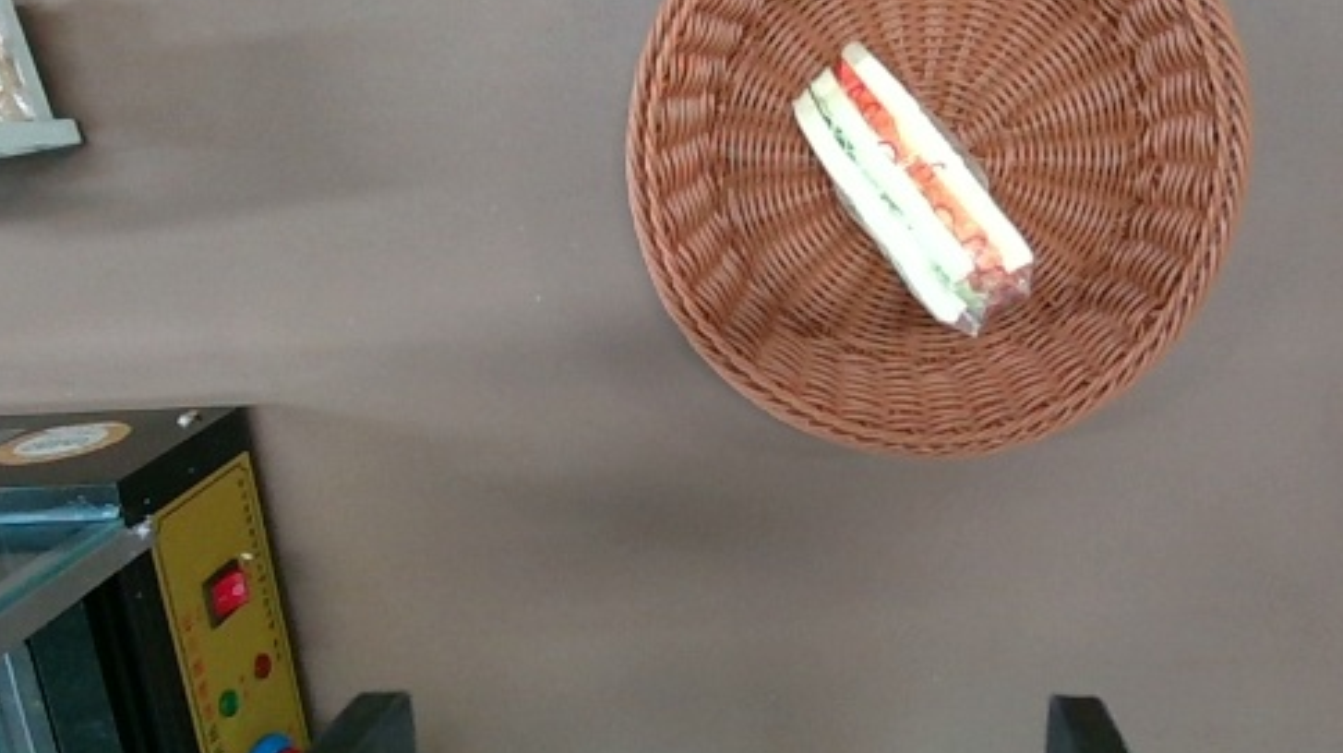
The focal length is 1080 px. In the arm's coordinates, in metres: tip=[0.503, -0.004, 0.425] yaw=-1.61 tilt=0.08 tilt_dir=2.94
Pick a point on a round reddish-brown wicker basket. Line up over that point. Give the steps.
Round reddish-brown wicker basket: pixel (760, 303)
Going straight down, the gripper lands at: (801, 273)
Gap right in the picture ~ -0.022 m
Gap up in the picture ~ -0.015 m
Picture right, in the arm's axes = (cos(yaw), sin(yaw)) = (cos(-1.61), sin(-1.61)) = (-0.039, -0.999)
Picture up, in the arm's axes = (-sin(yaw), cos(yaw)) = (0.999, -0.039)
Move = gap right * picture right + gap up * picture up = -0.022 * (-0.039, -0.999) + (-0.015) * (0.999, -0.039) = (-0.014, 0.023) m
New position = tip + move = (0.503, -0.004) + (-0.014, 0.023) = (0.489, 0.019) m
Distance to move = sqrt((-0.014)**2 + 0.023**2) = 0.027 m
Lined up already (within 0.02 m)? 0.027 >= 0.02, so no
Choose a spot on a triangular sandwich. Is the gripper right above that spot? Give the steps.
Triangular sandwich: pixel (915, 189)
Going straight down, the gripper lands at: (801, 273)
Gap right in the picture ~ 0.052 m
Gap up in the picture ~ 0.050 m
Picture right, in the arm's axes = (cos(yaw), sin(yaw)) = (cos(-1.61), sin(-1.61)) = (-0.039, -0.999)
Picture up, in the arm's axes = (-sin(yaw), cos(yaw)) = (0.999, -0.039)
Move = gap right * picture right + gap up * picture up = 0.052 * (-0.039, -0.999) + 0.050 * (0.999, -0.039) = (0.048, -0.054) m
New position = tip + move = (0.503, -0.004) + (0.048, -0.054) = (0.551, -0.058) m
Distance to move = sqrt(0.048**2 + (-0.054)**2) = 0.072 m
Lined up (within 0.02 m)? 0.072 >= 0.02, so no
